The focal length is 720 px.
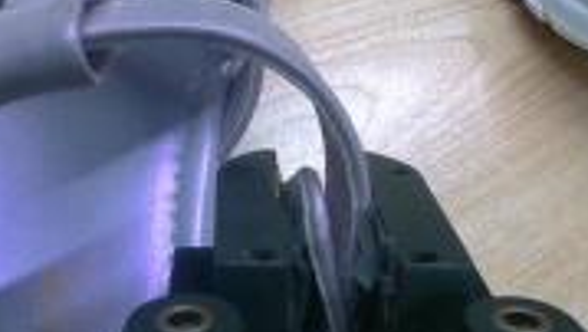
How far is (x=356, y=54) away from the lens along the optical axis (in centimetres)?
17.6

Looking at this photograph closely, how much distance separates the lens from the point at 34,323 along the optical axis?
98mm

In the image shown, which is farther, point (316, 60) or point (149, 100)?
point (316, 60)

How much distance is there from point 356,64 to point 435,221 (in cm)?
8.9

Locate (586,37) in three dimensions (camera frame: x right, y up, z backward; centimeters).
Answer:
(6.9, 3.0, -17.4)

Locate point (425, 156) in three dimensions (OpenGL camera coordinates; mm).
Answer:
(30, 2, -167)

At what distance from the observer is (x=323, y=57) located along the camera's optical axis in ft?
0.567

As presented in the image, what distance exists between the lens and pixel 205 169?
0.108 metres

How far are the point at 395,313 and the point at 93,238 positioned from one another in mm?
46

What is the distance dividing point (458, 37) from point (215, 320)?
0.132 m

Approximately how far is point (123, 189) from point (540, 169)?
0.110 metres

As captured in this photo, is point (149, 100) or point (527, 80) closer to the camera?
point (149, 100)

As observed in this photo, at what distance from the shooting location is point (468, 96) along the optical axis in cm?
17.9

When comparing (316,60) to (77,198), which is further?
(316,60)

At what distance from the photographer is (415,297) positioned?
81 mm

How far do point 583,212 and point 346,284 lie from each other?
9.8 centimetres

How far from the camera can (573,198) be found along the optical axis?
173mm

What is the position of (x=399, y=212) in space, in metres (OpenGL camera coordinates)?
(0.014, -0.006, -0.094)

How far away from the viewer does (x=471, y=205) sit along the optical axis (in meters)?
0.164

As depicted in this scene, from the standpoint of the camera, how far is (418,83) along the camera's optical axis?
0.580ft

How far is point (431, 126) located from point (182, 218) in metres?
0.085
